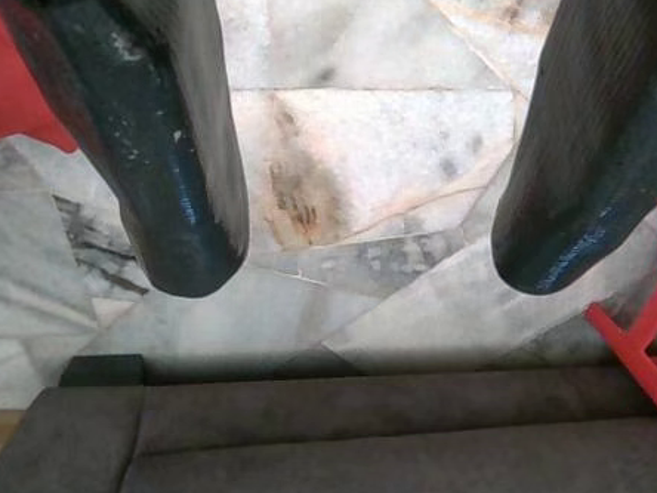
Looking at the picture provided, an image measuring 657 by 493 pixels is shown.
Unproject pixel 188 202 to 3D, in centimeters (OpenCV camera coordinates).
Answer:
(-1.6, -0.5, 6.9)

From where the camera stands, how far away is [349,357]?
3.539 feet

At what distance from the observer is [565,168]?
7.5cm

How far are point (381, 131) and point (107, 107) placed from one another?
2.472 ft

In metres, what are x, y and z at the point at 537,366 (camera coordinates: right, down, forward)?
(0.414, 0.239, 1.146)

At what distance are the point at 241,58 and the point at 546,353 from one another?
0.80m

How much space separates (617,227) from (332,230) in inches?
32.05

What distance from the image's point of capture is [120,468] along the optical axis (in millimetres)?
832

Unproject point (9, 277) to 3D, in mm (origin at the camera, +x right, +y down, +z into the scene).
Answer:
(-494, 49, 894)

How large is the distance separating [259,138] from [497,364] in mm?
665

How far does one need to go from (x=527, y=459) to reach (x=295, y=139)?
1.851ft

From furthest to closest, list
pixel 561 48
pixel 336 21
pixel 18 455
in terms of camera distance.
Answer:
pixel 18 455
pixel 336 21
pixel 561 48

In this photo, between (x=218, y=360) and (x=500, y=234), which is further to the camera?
(x=218, y=360)

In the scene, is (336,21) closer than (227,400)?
Yes

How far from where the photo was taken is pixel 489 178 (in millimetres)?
852

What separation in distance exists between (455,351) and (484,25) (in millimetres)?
604

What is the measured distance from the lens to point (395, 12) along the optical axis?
69.2 cm

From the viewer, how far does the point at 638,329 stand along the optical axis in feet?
3.02

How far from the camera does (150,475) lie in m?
0.81

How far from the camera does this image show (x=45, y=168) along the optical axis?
2.581ft

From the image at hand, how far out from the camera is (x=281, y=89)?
2.435 ft

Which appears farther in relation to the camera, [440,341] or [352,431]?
[440,341]

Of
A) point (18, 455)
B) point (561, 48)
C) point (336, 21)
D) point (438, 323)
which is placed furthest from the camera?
point (438, 323)
